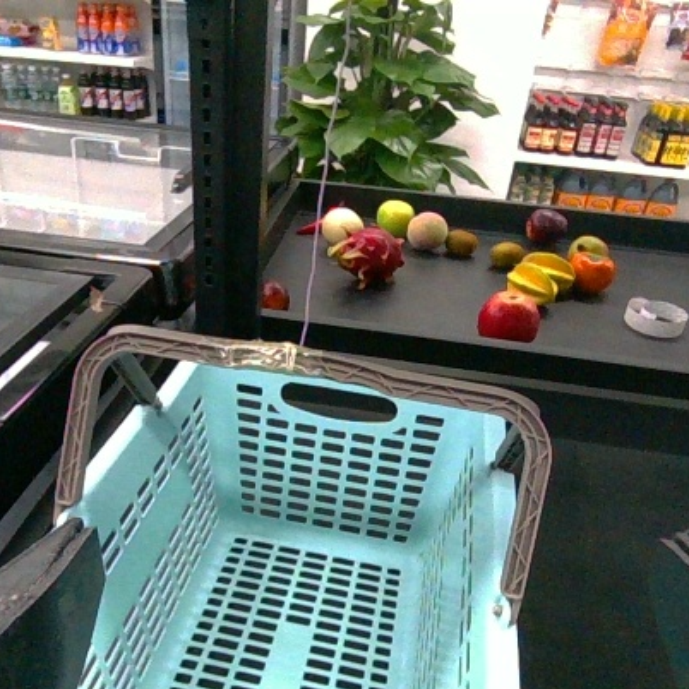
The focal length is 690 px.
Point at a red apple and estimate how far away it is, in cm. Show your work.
Location: (509, 316)
Opposite edges: (480, 311), (538, 320)
Size in the image = sqrt((538 - 480)^2 + (320 - 311)^2) = 59 px
Actual size ≈ 9.2 cm
Distance = focal length * actual size / size in the image = 690 * 9.2 / 59 = 107.6 cm
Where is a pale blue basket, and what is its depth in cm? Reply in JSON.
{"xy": [300, 660], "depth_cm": 59.4}
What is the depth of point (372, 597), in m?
0.659
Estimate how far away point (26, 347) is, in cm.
74.6
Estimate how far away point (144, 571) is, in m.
0.546
